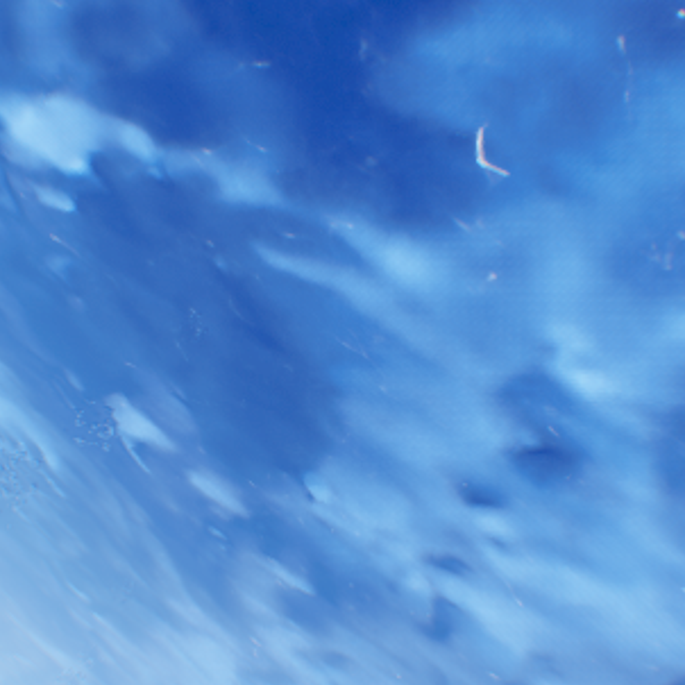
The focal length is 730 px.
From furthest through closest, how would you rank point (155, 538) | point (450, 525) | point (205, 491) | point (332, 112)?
1. point (155, 538)
2. point (205, 491)
3. point (450, 525)
4. point (332, 112)

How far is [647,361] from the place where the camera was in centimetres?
786

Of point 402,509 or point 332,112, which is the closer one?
point 332,112

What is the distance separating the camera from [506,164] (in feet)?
24.6

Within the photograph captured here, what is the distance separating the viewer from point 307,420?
11.3 meters

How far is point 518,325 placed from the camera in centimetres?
842

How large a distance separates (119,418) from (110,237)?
14.9ft

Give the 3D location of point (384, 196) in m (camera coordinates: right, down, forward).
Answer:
(0.44, -1.60, 8.42)

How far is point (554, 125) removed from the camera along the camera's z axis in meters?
7.09

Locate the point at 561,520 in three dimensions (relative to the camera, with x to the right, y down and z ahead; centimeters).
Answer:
(286, 239, 968)

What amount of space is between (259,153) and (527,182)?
10.7 ft

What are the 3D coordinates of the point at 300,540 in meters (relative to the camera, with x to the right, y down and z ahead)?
(-0.82, 3.78, 13.37)

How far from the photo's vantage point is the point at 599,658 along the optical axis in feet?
35.4

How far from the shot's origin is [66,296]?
13.0 metres

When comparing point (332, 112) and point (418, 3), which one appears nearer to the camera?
point (418, 3)

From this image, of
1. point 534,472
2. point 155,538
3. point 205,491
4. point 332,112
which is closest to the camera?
point 332,112

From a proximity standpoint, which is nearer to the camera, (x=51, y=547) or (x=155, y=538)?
(x=155, y=538)

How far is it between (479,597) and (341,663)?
5.24 metres

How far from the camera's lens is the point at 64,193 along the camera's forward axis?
11.4 metres

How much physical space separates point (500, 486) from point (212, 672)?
13.7 metres

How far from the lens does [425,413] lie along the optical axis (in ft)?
32.5

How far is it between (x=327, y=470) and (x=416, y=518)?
1613 millimetres

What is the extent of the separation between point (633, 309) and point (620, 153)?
1.60 m
